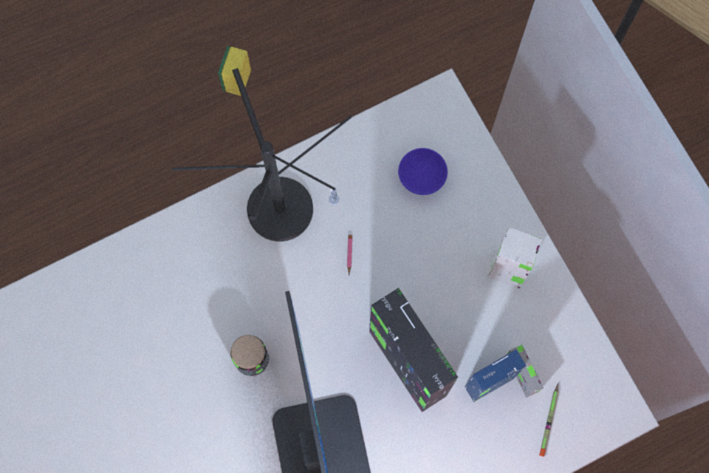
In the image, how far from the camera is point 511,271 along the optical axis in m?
2.300

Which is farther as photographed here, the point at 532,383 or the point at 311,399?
the point at 532,383

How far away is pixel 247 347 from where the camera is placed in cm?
226.7

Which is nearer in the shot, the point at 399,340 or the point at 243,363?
the point at 399,340

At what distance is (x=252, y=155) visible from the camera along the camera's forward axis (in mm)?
3461

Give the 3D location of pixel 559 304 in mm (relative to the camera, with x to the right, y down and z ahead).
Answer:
(417, 139, 2391)

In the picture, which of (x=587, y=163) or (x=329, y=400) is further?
(x=587, y=163)

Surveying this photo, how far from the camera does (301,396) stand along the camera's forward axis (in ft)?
7.689

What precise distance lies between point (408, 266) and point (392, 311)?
316mm

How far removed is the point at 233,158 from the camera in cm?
345.8

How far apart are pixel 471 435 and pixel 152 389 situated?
2.105 feet

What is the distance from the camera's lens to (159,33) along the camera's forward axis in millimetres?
3560

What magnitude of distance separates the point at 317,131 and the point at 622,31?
36.41 inches

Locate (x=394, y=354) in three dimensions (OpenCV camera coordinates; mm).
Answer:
(74, 222, 2214)

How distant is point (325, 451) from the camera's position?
7.565ft

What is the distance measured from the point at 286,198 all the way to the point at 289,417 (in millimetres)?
451

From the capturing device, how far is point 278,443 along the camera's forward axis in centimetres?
231.0
